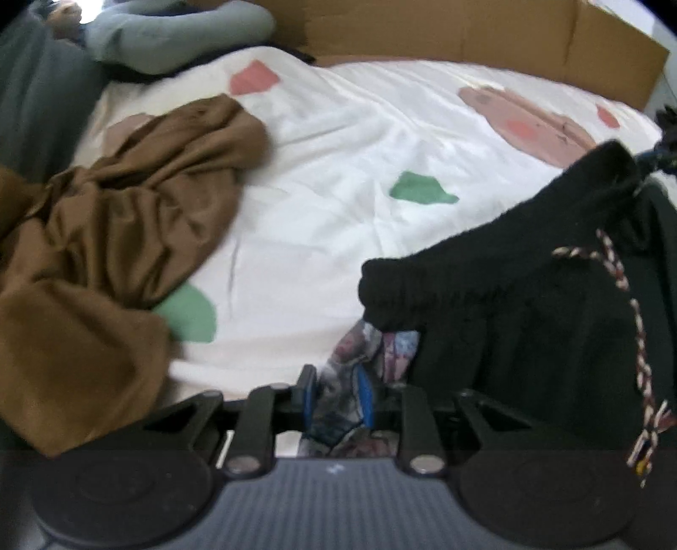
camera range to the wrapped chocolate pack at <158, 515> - not visible
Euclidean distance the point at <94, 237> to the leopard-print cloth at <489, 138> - not in frame
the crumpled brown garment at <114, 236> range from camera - 17.9 cm
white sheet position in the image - <338, 140>
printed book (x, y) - can't see any printed book
